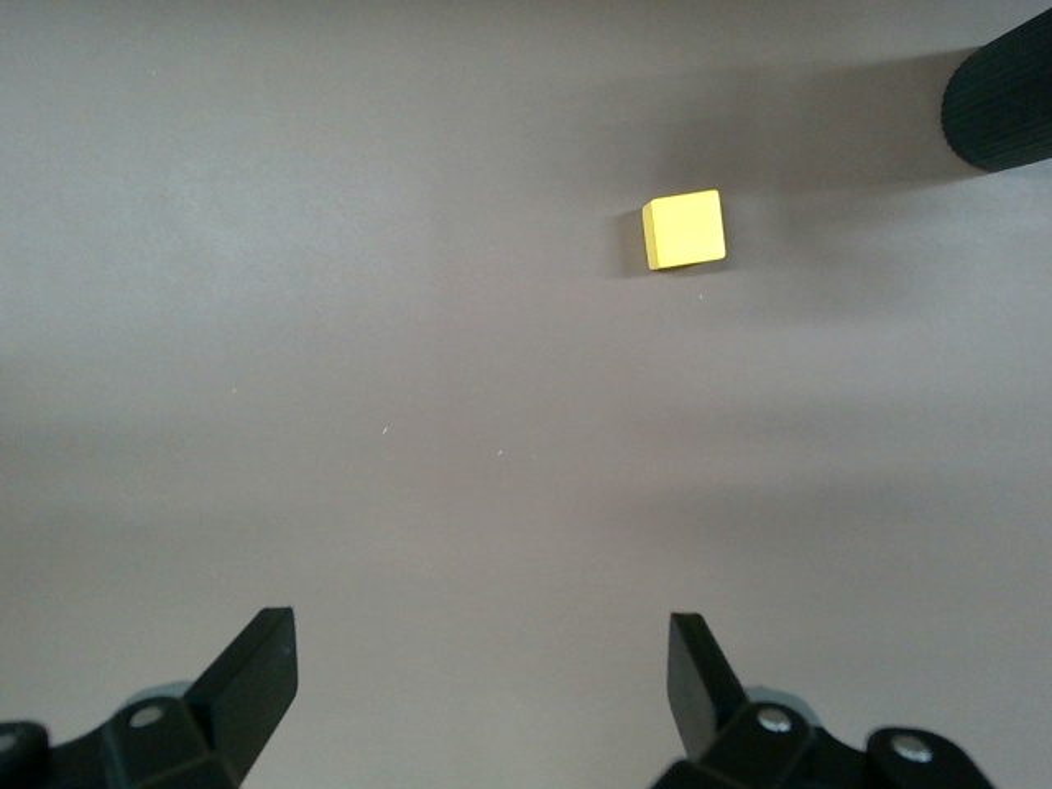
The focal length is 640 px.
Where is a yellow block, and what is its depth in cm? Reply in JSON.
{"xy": [681, 222], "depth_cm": 46.1}
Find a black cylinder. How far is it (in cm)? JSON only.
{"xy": [998, 94], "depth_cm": 42.5}
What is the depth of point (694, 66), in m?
0.493
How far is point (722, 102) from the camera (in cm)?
49.7
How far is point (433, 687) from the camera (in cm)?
58.1
